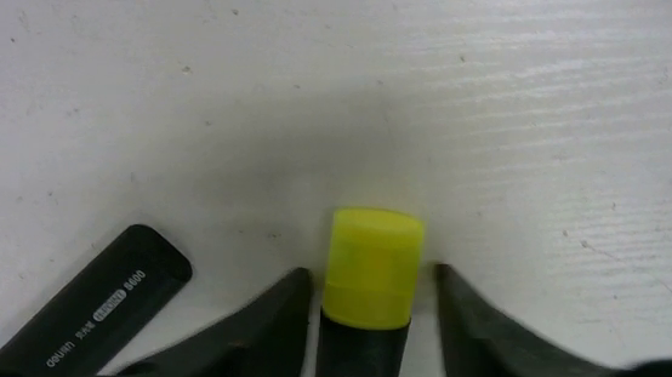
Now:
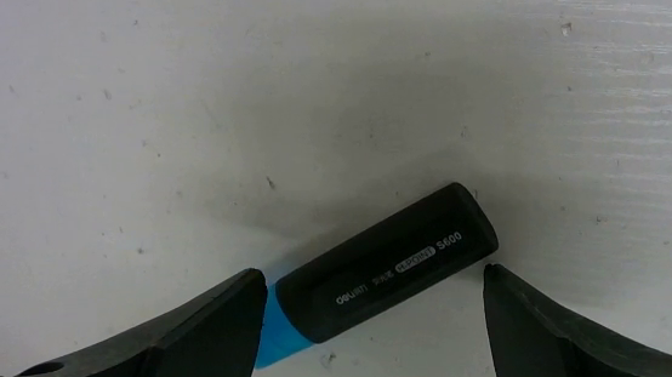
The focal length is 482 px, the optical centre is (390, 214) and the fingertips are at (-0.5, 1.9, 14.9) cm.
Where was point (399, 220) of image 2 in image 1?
[89, 270]
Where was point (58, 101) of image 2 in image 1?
out of view
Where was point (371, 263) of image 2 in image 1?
[71, 319]
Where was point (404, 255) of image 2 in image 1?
[97, 303]
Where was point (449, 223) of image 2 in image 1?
[129, 264]
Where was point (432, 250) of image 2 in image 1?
[122, 292]
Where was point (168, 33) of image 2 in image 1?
out of view
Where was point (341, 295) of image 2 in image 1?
[50, 357]
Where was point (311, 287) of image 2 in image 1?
[26, 358]
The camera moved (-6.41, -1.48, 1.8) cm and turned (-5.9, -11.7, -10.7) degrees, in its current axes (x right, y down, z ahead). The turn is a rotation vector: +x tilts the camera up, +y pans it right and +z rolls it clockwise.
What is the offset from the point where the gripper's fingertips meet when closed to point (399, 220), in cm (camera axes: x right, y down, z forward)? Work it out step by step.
Same point in image 1: (89, 270)
Lens distortion: small
Corrected for the turn = (89, 270) rotated by (5.9, 11.7, 10.7) degrees = (212, 175)
Parallax in x = 212 - 399 = -187 px
Pixels from centre = 212 - 390 = -178 px
Depth = (focal length · move right - pixels from centre · move ahead) / parallax = (482 · (-6.41) - (-178) · 1.8) / (-187) = (-3089.62 - (-320.4)) / (-187) = -2769.22 / (-187) = 14.8 cm
Right of the camera = (x - centre x) · depth / focal length = (399 - 390) · 14.8 / 482 = 0.3 cm
Down from the camera = (y - centre y) · depth / focal length = (220 - 214) · 14.8 / 482 = 0.2 cm
From the fingertips = (right, down, depth) - fingertips = (0.3, 0.2, 14.8) - (-0.5, 1.9, 14.9) = (0.8, -1.7, -0.1) cm
Between the fingers? maybe
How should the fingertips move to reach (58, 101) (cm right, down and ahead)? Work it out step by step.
Same point in image 1: out of view, so can't triangulate
Estimated depth ≈ 17.3 cm
Right of the camera ≈ -12.1 cm
Down from the camera ≈ -4.1 cm
From the fingertips = (right, down, depth) - fingertips = (-12.1, -4.1, 17.3) - (-0.5, 1.9, 14.9) = (-11.6, -6.0, 2.4) cm
Between the fingers? no
